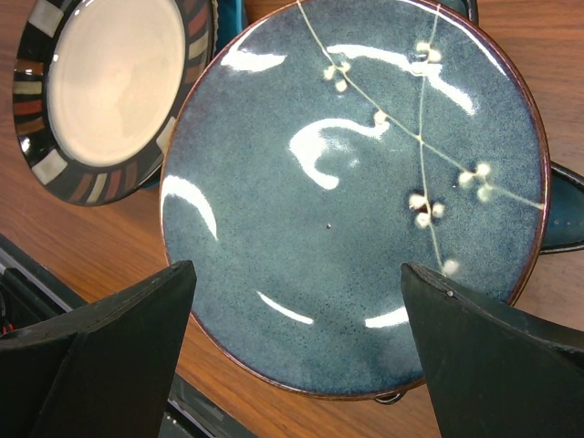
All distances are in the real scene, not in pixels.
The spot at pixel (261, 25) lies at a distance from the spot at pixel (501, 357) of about 19.3 centimeters.
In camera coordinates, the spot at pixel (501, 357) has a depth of 7.6 centimeters.
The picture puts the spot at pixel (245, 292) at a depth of 21.3 centimeters.
